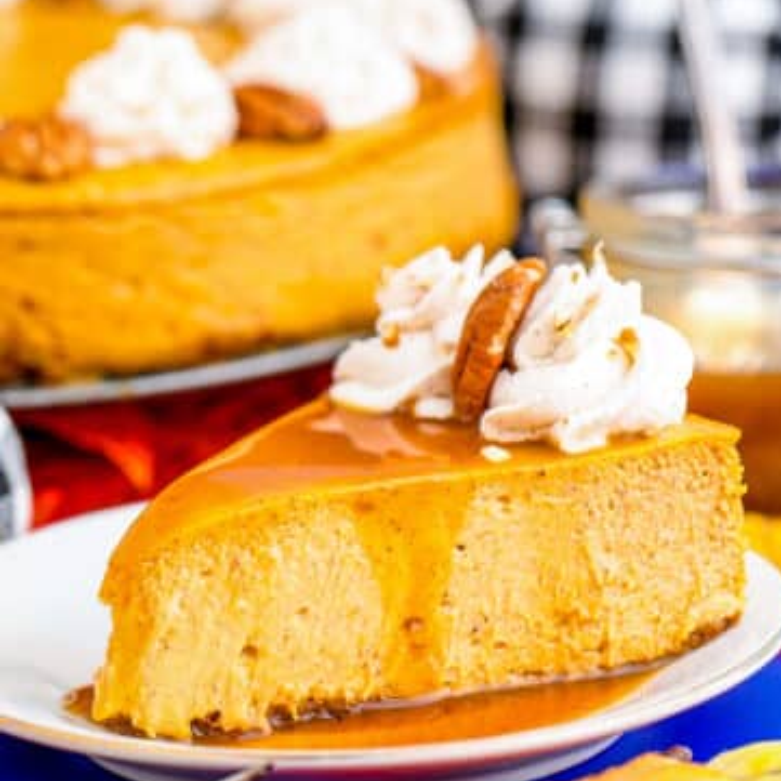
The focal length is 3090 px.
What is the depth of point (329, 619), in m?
0.50
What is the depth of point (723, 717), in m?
0.52
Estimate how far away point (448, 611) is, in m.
0.51
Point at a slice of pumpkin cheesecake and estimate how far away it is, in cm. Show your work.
Pixel: (438, 518)
Edge pixels: (100, 673), (723, 427)
Apparent span = √((723 - 100)² + (673 - 427)²) = 670 px
Physical span ≈ 11.0 cm
Depth = focal length × physical span / apparent span = 3090 × 11.0 / 670 = 50.7 cm
